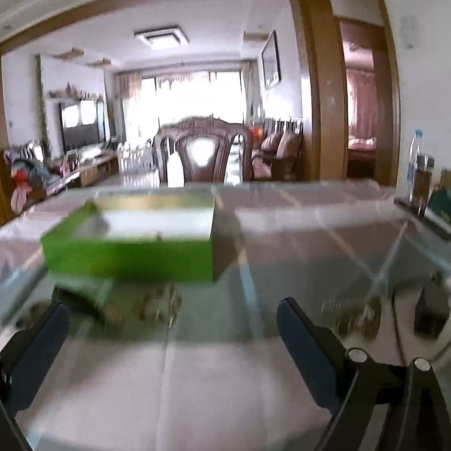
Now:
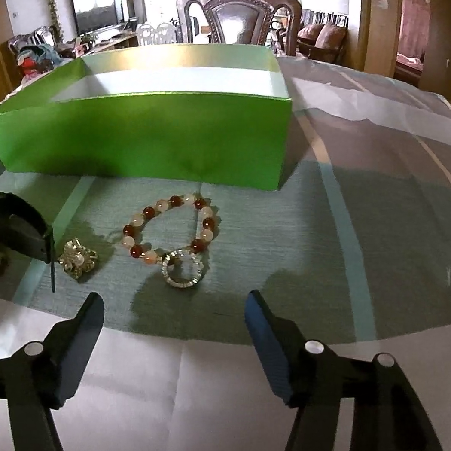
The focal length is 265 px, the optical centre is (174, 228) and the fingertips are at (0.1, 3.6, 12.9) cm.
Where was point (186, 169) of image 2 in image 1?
[163, 275]
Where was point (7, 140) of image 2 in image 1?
[52, 257]
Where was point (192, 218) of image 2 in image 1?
[168, 298]
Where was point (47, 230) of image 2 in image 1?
[94, 308]
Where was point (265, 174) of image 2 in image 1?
[205, 276]
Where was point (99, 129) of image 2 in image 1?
[111, 256]
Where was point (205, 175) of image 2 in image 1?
[174, 277]
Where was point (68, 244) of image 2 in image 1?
[109, 310]
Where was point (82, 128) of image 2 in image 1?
[100, 255]
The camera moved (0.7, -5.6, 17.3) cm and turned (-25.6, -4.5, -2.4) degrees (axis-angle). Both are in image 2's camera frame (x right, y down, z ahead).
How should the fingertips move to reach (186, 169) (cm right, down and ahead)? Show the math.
Match in image 1: (163, 275)
Lens distortion: too large to triangulate
Depth by eye ≈ 19.2 cm
Right of the camera = (x − centre x) × depth ÷ focal length = (186 − 174) × 19.2 ÷ 265 = 0.9 cm
Down from the camera = (y − centre y) × depth ÷ focal length = (169 − 228) × 19.2 ÷ 265 = -4.3 cm
Offset = (right, down, depth) − fingertips = (0.9, -4.3, 19.2) − (0.1, 3.6, 12.9) = (0.8, -7.9, 6.3) cm
If I closed now, would that point be between the fingertips? no
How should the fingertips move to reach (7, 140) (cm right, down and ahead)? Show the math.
Match in image 1: (52, 257)
Lens distortion: too large to triangulate
Depth by eye ≈ 20.8 cm
Right of the camera ≈ -16.0 cm
Down from the camera ≈ -8.4 cm
Offset = (right, down, depth) − fingertips = (-16.0, -8.4, 20.8) − (0.1, 3.6, 12.9) = (-16.1, -12.0, 7.9) cm
If I closed now, would that point be between the fingertips? no
